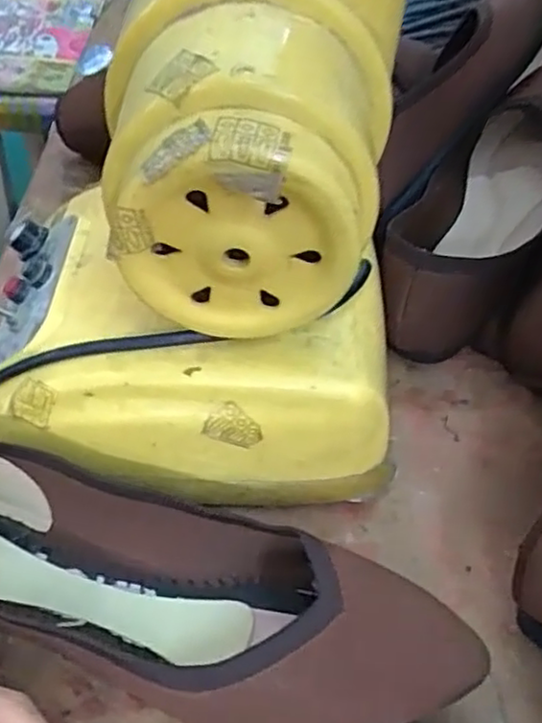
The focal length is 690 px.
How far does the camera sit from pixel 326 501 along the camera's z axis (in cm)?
34.8

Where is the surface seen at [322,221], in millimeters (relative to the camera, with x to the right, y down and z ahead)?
(18, -49, 241)

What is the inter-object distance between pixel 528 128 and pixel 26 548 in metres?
0.419

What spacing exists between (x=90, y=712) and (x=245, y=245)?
0.201 m

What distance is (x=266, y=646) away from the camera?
262mm

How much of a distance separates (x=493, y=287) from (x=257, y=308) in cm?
16.1

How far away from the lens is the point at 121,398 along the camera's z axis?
0.304 metres

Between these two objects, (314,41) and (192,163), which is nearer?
(192,163)

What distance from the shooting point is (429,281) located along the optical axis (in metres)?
0.366

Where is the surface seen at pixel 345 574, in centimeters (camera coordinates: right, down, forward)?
(3.1, 8.9, 28.6)

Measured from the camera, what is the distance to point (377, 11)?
0.276 meters

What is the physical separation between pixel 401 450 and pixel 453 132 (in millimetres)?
209

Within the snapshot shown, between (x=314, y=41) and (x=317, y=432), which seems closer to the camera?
(x=314, y=41)

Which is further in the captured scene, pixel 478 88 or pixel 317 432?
pixel 478 88

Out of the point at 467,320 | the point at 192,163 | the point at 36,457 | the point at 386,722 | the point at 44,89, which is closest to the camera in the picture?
the point at 192,163

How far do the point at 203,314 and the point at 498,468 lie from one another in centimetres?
19.3

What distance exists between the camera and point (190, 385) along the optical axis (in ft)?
0.987

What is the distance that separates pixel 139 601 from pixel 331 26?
25.6 centimetres

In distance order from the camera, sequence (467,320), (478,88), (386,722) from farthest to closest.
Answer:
(478,88) → (467,320) → (386,722)

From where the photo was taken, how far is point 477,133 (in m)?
0.456

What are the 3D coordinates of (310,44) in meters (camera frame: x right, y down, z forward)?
(0.015, -0.121, 0.267)

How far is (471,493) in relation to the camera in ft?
1.192

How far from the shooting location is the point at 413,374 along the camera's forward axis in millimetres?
413
